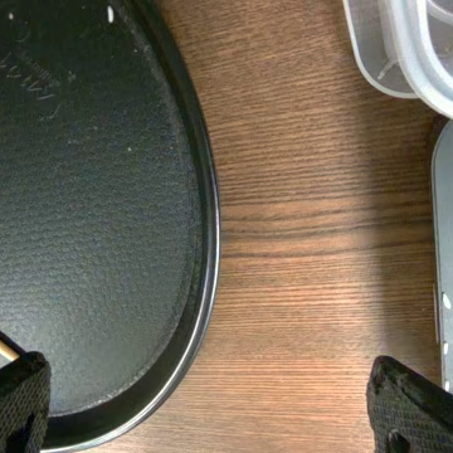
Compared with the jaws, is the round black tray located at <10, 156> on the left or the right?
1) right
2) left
2
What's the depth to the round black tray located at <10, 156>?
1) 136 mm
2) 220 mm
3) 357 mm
2
